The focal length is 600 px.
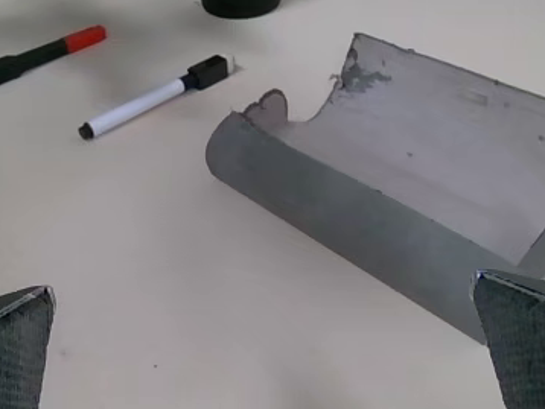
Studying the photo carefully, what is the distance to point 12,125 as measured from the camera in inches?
13.53

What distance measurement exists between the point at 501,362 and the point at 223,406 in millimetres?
128

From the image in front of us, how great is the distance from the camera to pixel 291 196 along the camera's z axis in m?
0.269

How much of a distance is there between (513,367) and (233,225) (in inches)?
7.68

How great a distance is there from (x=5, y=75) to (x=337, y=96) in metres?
0.210

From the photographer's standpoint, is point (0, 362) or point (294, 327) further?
point (294, 327)

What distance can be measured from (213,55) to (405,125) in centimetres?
12.7

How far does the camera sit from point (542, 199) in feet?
0.940

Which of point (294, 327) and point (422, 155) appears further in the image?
point (422, 155)

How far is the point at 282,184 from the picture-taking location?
0.271m

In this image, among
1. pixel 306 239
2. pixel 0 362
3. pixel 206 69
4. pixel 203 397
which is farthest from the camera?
pixel 206 69

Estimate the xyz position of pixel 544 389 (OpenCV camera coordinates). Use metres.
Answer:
(0.036, 0.025, 0.082)

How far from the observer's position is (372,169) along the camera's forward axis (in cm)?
30.7

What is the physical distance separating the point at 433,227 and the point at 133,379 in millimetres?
123

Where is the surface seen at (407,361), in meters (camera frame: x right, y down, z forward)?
(0.048, 0.057, 0.219)

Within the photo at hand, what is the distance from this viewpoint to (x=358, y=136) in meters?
0.330

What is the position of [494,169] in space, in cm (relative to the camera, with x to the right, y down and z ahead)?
(10.5, -1.6, 30.5)

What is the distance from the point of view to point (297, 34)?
0.425 metres

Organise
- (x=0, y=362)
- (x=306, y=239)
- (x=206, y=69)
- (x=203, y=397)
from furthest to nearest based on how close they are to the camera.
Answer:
(x=206, y=69), (x=306, y=239), (x=203, y=397), (x=0, y=362)

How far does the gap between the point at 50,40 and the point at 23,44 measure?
2.0 cm

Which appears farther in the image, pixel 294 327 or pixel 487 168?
pixel 487 168

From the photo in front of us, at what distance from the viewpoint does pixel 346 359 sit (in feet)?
0.721

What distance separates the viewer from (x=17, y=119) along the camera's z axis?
1.147ft
